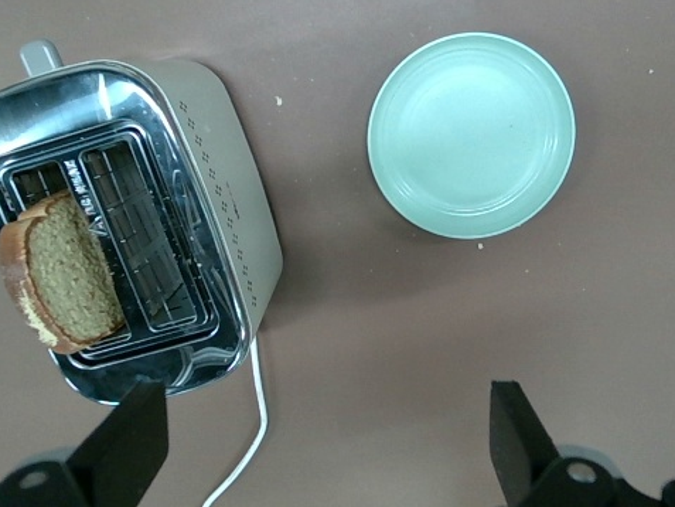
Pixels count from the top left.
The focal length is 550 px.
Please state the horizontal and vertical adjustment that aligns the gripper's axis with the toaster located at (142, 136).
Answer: 5.5 in left, 3.0 in up.
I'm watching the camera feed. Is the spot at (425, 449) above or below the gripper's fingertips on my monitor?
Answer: Below.
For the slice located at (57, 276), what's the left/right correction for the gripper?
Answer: 7.7 in left.
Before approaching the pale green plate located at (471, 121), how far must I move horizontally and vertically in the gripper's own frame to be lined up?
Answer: 4.5 in right, 3.6 in up.
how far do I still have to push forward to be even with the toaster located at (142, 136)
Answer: 8.2 in.
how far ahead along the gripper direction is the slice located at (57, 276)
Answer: 7.8 in.
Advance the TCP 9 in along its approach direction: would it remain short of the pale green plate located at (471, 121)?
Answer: Yes.
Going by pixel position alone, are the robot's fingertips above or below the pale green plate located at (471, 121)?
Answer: Below.
